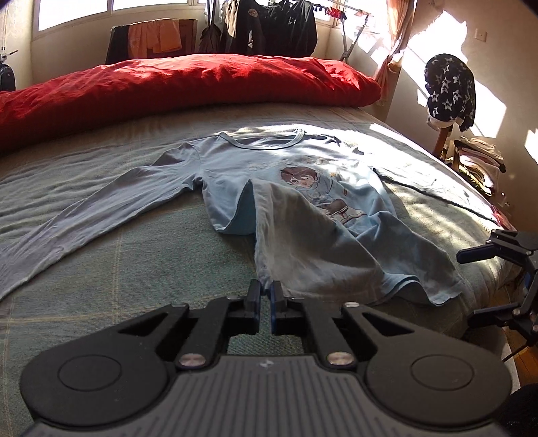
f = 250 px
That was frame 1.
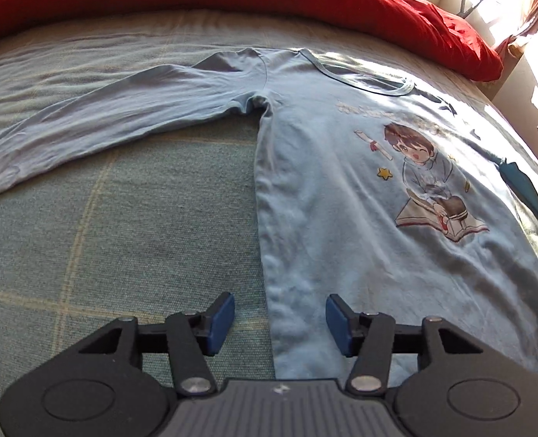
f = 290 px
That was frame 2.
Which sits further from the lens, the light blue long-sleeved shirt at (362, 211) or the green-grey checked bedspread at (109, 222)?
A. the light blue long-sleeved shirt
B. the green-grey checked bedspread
A.
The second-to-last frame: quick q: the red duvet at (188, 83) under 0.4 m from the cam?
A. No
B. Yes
A.
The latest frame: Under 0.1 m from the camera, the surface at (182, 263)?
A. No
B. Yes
A.
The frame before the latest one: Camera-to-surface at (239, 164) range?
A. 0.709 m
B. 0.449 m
B.
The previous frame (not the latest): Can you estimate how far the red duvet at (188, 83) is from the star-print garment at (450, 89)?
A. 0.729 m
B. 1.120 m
B.
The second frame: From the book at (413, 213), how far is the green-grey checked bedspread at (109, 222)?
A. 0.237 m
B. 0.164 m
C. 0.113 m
A.
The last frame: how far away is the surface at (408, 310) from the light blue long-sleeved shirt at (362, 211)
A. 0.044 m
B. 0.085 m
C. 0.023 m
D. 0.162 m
B.
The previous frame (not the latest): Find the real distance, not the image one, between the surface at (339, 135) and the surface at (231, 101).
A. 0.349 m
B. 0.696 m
A.
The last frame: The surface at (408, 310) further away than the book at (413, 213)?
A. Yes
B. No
B.
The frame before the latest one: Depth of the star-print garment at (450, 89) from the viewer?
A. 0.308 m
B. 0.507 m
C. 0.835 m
C.
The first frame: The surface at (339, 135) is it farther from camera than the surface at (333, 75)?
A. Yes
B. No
B.
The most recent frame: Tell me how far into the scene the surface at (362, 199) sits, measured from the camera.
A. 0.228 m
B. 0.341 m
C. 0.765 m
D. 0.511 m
A.
